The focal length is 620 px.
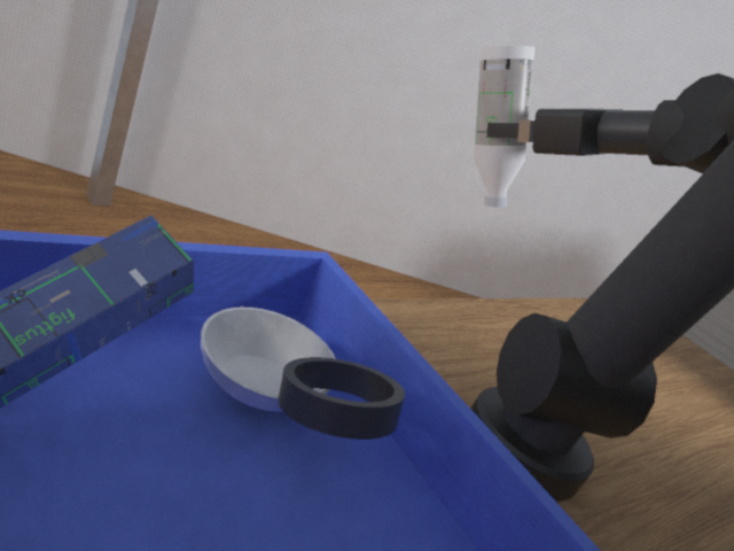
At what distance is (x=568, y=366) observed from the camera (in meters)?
0.514

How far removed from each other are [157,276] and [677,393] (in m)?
0.782

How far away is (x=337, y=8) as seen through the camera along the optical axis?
2516 millimetres

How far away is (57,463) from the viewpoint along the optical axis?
37.9 cm

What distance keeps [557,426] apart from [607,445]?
0.177 metres

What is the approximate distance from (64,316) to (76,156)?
259.5 cm

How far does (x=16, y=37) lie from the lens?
2.378 m

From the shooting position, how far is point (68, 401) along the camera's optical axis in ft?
1.395

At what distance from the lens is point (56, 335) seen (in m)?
0.350

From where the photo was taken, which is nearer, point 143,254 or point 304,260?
point 143,254

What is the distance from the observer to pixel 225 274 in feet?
1.864

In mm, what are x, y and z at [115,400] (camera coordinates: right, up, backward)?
(-187, -92, -445)

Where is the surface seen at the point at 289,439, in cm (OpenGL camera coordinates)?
(-6.2, -13.0, -48.7)

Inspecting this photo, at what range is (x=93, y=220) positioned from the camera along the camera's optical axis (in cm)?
238.6

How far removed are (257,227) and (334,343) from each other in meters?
2.399

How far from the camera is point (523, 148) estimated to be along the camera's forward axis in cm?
81.6

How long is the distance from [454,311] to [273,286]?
308 mm

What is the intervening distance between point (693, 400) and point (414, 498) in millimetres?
588

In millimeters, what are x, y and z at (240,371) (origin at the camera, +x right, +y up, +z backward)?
(-110, -83, -527)
